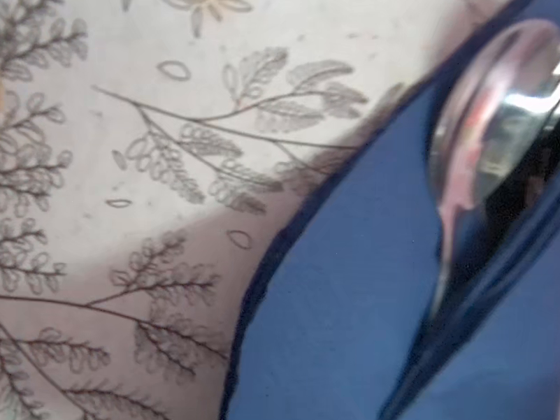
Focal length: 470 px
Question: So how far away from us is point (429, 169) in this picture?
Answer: 13.0 centimetres

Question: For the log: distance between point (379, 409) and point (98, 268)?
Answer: 8.4 centimetres

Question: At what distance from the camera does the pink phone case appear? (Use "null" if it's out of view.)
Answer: null

